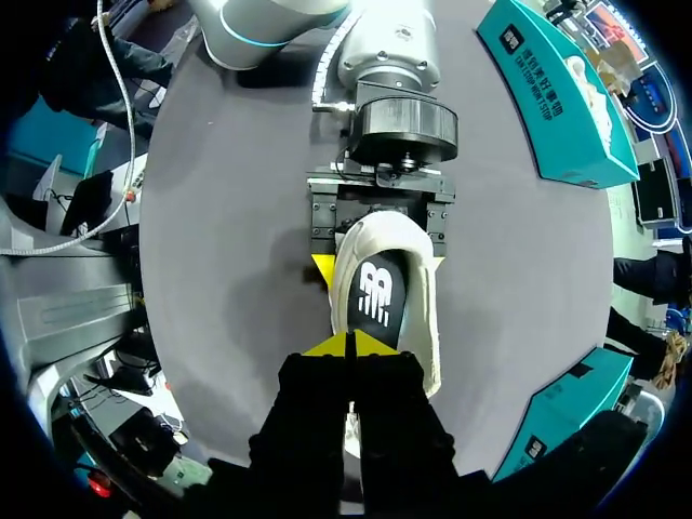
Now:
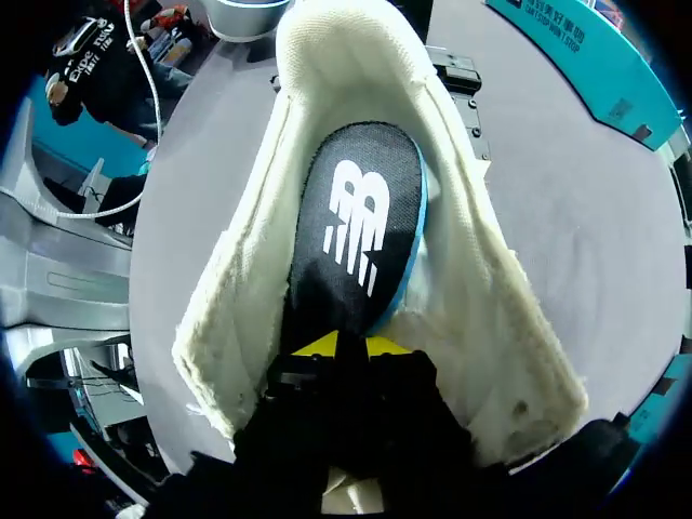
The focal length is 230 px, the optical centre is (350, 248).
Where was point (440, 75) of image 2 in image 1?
[430, 196]
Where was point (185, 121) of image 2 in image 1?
[175, 149]
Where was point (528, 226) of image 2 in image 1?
[461, 276]
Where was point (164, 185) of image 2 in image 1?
[171, 223]
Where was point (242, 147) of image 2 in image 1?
[258, 203]
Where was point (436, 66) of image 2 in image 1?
[429, 191]
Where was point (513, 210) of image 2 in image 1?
[453, 267]
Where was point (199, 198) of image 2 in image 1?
[222, 246]
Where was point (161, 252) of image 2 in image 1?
[188, 290]
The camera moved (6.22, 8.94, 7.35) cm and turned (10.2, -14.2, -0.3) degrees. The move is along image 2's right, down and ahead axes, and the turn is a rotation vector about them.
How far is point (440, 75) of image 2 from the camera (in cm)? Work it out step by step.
In image 1: (430, 196)
Lens distortion: too large to triangulate
Depth ≈ 9.9 cm
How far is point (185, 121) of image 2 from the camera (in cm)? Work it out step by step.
In image 1: (175, 149)
Lens distortion: too large to triangulate
Depth ≈ 22.9 cm
